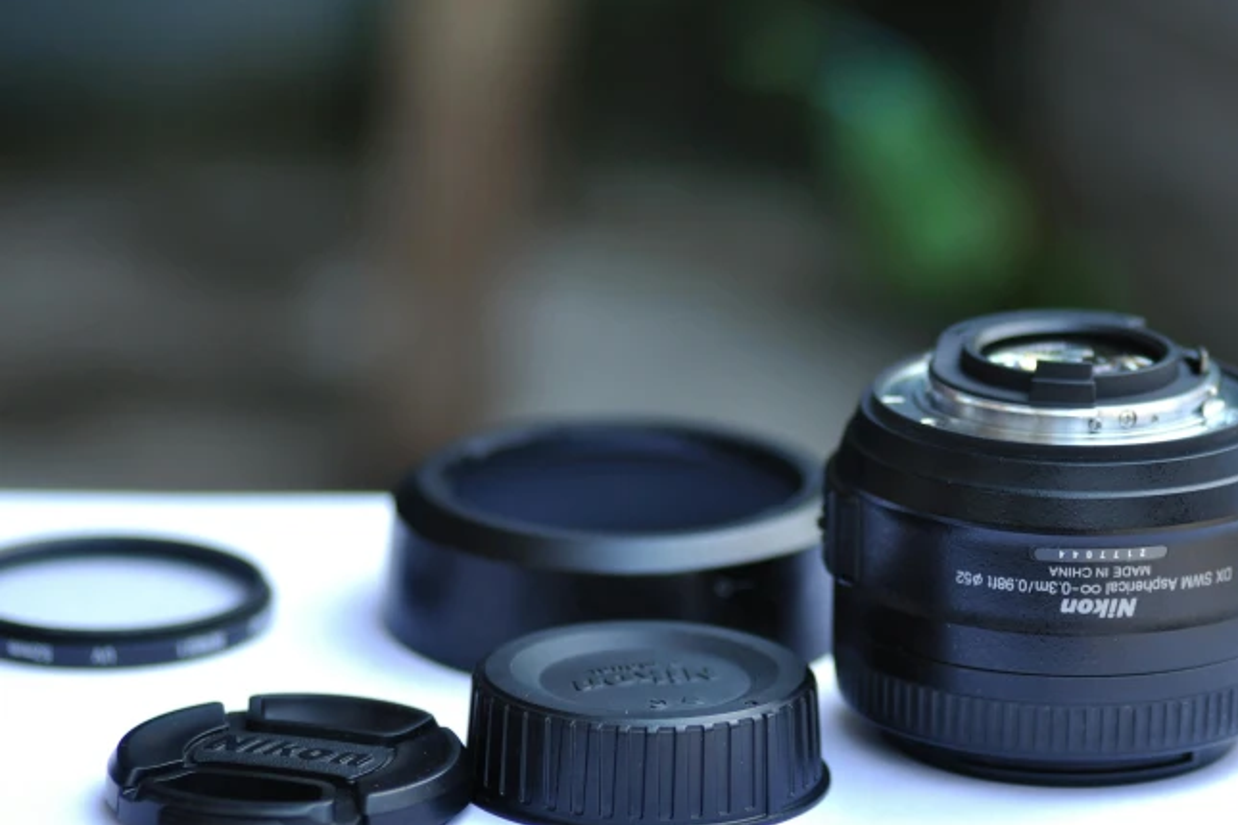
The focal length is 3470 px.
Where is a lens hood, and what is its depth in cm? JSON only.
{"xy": [605, 538], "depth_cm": 58.3}
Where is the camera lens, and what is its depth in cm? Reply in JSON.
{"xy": [1064, 553], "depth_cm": 52.4}
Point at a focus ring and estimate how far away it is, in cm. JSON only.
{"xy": [1060, 720], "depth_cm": 53.1}
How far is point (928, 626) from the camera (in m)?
0.535
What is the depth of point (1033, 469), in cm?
52.3
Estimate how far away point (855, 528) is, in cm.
54.4
